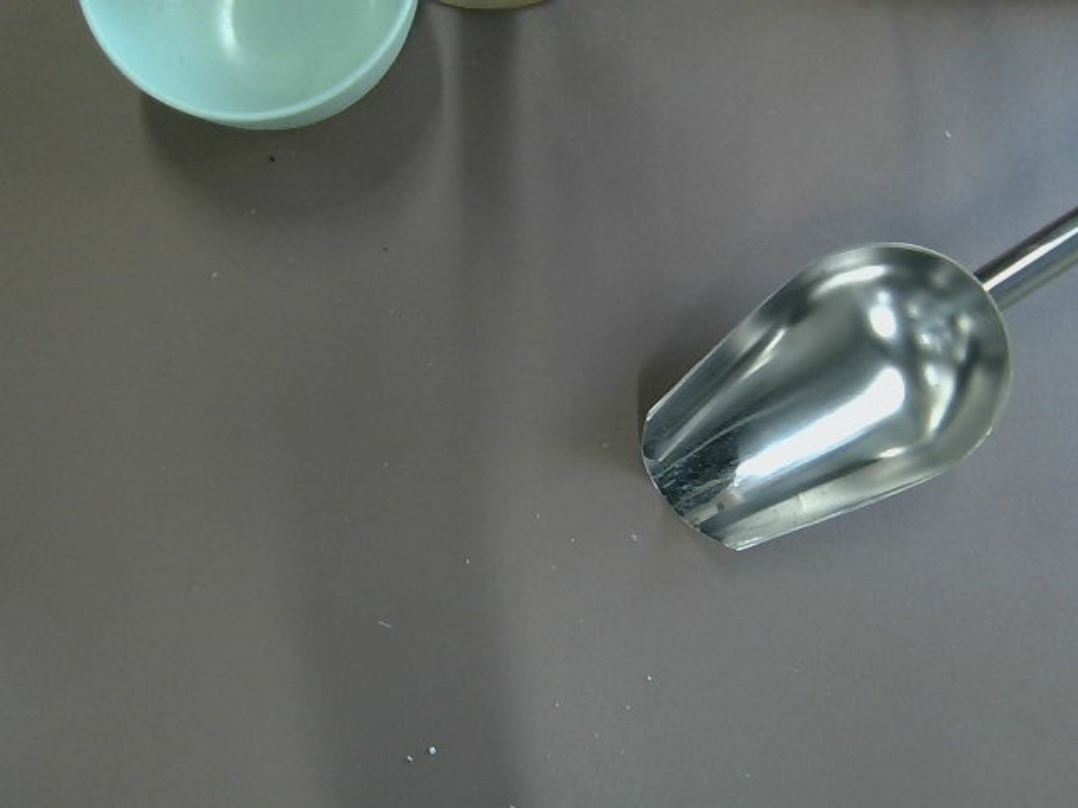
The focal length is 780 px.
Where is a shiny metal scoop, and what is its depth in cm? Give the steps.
Location: (829, 393)
Edge pixels: (827, 256), (920, 480)
Apparent span = sqrt((920 - 827)^2 + (480 - 256)^2) = 243 px
Physical span: about 10.0 cm
Depth = focal length * physical span / apparent span = 780 * 10.0 / 243 = 32.1 cm
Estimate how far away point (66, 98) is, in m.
0.35
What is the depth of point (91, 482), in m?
0.35
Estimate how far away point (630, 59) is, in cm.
34.7
